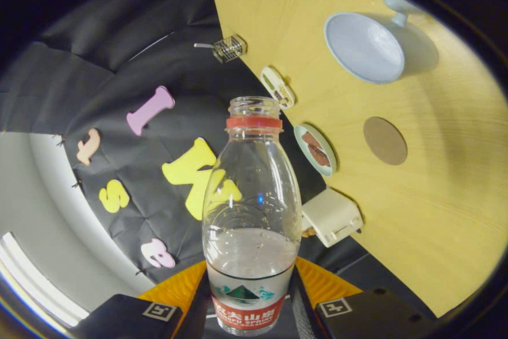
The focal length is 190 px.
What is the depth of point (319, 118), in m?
0.41
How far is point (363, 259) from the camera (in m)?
0.81
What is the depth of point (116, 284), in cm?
92.6
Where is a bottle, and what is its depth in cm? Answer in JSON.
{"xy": [250, 226], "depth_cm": 8.9}
